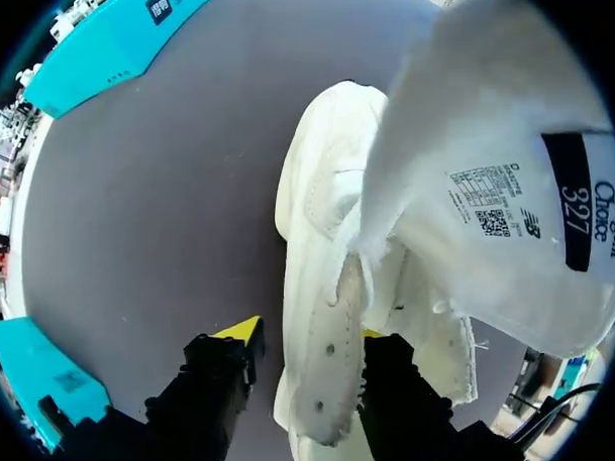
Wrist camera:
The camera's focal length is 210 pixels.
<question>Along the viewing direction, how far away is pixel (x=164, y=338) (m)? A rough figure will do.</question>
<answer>0.14 m</answer>
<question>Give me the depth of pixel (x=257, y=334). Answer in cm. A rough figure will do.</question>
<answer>9 cm</answer>
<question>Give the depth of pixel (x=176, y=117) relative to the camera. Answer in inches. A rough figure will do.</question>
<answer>6 in</answer>
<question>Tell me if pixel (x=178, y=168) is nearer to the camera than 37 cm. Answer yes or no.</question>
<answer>yes</answer>
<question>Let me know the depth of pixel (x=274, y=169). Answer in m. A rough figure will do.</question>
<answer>0.16 m</answer>
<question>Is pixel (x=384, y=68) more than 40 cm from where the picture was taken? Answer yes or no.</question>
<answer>no</answer>
